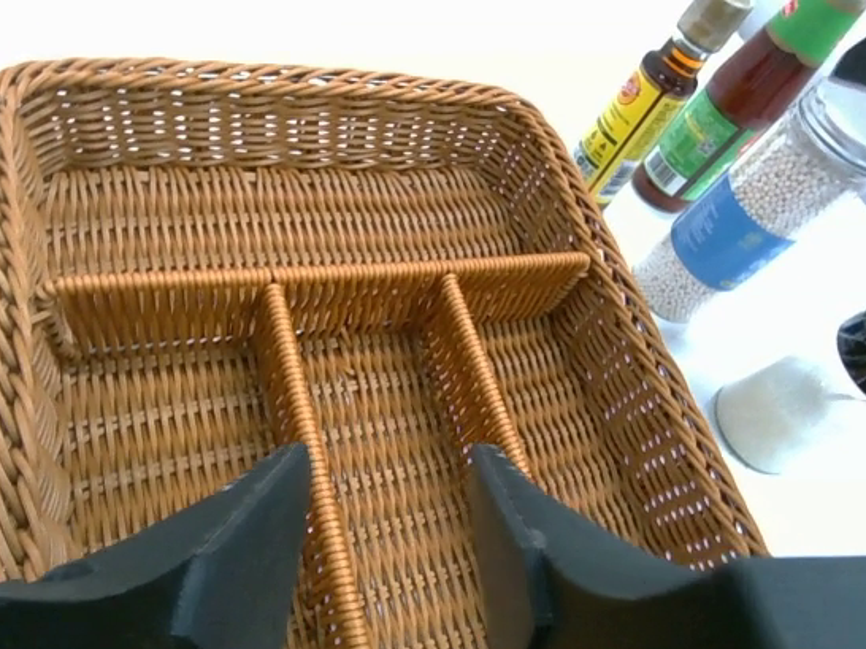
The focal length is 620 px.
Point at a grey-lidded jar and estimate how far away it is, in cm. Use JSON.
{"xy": [838, 142], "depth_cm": 29.4}
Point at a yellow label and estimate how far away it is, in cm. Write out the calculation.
Pixel: (630, 126)
Edge pixels: (598, 117), (644, 151)
Size in the image = sqrt((644 - 598)^2 + (151 - 117)^2) = 57 px
Real size: about 3.6 cm
Distance from the camera = focal length * real size / size in the image = 620 * 3.6 / 57 = 39.2 cm
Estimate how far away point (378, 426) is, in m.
0.302
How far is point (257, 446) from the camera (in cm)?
27.9
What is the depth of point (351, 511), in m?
0.280
